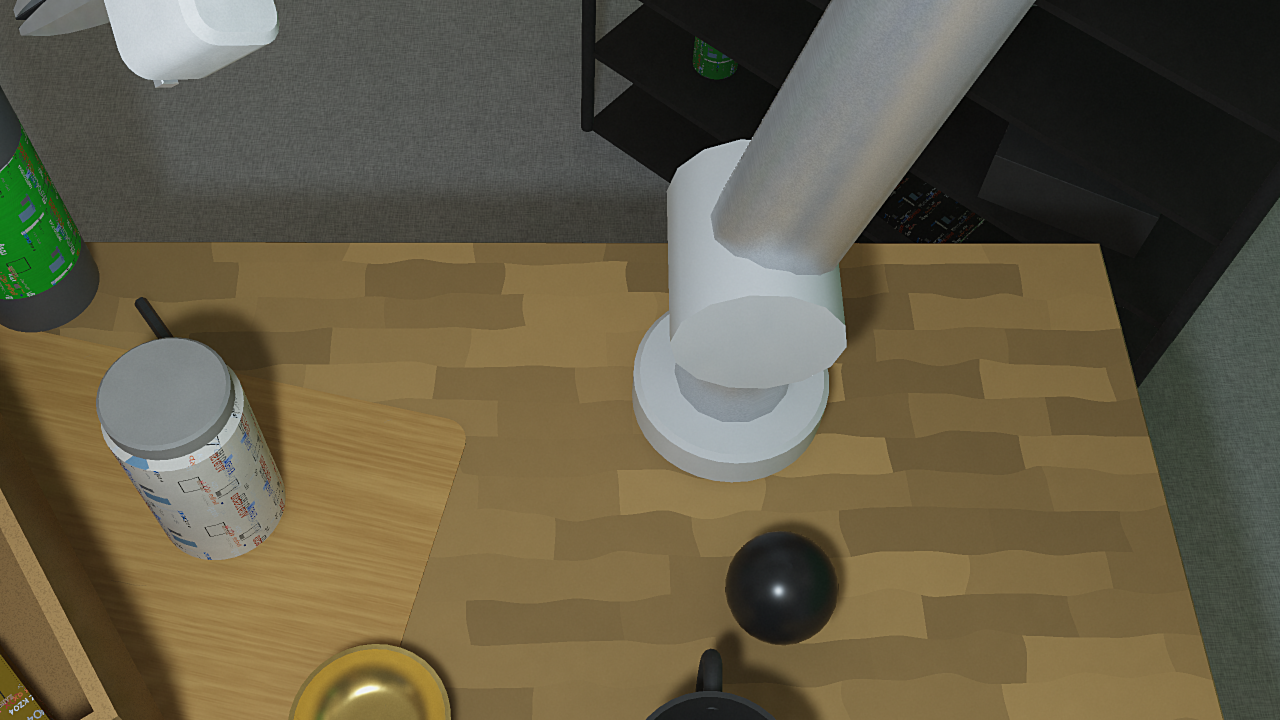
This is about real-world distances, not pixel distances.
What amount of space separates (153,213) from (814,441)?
49.93 inches

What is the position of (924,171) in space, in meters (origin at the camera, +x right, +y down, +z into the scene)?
(0.330, -0.219, 1.512)

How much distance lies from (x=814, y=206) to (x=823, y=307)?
6.7cm

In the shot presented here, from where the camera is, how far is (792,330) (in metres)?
0.706

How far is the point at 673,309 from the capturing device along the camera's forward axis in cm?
71.8

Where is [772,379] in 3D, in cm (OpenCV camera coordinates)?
(7.6, 1.1, 75.0)

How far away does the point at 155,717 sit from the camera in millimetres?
712

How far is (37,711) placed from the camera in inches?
28.01

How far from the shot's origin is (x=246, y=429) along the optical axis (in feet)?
2.364

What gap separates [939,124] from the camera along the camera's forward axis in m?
0.606

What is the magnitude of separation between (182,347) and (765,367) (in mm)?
321

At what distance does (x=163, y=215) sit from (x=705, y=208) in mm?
1308

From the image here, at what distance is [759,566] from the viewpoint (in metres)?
0.747

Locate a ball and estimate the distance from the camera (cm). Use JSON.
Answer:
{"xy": [781, 588], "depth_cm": 74.0}

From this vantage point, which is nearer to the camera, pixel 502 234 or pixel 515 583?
pixel 515 583

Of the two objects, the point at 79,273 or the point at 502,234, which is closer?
the point at 79,273

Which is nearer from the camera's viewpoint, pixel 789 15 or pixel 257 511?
pixel 257 511

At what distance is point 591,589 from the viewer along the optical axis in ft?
2.631
